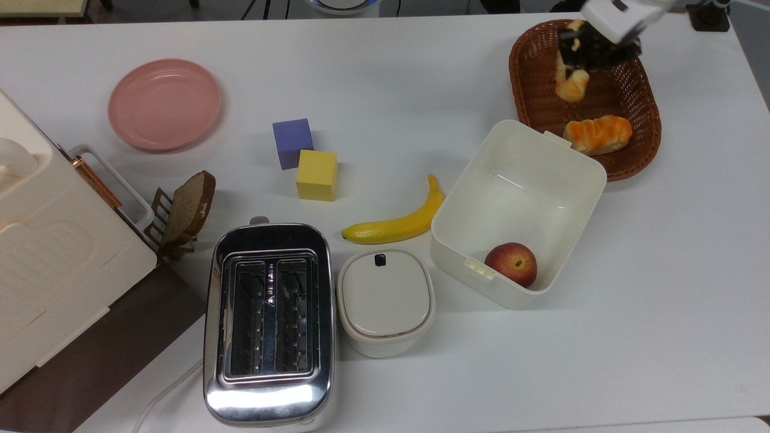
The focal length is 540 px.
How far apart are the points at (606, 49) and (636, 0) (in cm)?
13.6
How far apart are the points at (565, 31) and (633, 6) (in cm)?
14.0
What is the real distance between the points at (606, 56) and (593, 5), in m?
0.155
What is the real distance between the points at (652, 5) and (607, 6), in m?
0.055
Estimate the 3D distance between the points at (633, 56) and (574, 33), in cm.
10.3
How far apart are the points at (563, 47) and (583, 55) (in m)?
0.038
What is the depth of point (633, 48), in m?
0.804
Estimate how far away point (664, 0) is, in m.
0.661
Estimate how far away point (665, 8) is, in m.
0.679
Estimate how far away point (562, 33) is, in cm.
79.6
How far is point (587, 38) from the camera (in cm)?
77.9
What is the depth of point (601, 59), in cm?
81.4
